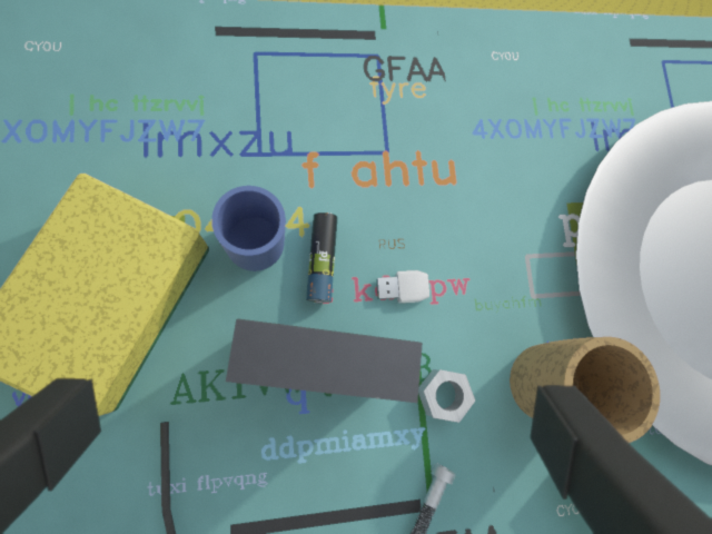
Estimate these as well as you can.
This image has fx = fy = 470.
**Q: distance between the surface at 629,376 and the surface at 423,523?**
5.2 inches.

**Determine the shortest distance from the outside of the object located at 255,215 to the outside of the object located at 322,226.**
0.6 inches.

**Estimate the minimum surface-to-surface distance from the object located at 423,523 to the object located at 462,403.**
0.9 inches.

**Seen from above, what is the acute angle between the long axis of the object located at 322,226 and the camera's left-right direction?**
86°.

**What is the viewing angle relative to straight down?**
14°.

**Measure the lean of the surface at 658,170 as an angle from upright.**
76°.

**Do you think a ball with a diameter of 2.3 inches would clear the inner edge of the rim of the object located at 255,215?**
No.

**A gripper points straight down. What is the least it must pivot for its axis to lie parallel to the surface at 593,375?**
3°.

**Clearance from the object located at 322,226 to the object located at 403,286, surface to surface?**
1.0 inches.

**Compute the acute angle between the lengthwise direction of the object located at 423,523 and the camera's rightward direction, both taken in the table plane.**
63°.

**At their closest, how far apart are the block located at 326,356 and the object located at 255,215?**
1.3 inches.

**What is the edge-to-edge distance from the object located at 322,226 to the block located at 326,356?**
0.7 inches.

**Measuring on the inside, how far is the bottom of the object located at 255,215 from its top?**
1.7 inches.

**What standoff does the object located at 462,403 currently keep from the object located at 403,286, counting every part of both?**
1.6 inches.

